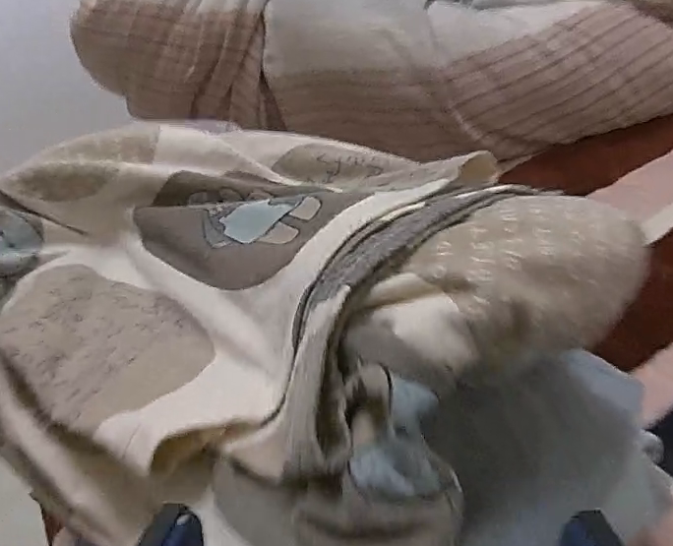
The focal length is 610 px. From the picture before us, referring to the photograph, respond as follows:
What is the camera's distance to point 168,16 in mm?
507

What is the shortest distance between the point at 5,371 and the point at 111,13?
413 mm

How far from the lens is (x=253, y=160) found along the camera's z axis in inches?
11.09

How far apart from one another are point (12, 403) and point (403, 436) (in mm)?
163

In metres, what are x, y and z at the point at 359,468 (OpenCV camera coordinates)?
(0.005, 0.045, 0.134)

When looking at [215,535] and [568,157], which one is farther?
[568,157]

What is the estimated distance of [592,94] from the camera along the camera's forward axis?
18.90 inches

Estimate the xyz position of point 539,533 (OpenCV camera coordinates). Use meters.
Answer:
(0.060, 0.076, 0.161)

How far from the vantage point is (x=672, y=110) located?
50.7 centimetres

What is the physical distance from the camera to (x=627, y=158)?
474 millimetres

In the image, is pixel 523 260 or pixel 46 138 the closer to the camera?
pixel 523 260

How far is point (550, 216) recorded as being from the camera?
0.167 m

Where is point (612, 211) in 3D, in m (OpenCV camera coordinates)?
(0.085, -0.021, 0.174)

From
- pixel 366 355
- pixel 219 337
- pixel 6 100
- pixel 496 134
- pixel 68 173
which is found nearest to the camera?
pixel 366 355

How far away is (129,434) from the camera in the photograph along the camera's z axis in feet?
0.542

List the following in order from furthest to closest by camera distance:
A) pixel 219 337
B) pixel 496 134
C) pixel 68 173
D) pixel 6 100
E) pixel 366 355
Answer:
pixel 6 100 > pixel 496 134 > pixel 68 173 > pixel 219 337 > pixel 366 355

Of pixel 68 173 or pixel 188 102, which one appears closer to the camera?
pixel 68 173

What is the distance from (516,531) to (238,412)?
8.9 cm

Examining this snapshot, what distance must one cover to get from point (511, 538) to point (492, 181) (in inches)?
6.06

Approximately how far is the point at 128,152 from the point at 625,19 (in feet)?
1.492

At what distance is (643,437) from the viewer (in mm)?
206

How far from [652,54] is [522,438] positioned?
0.460m

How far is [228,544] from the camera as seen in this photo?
14.2 cm
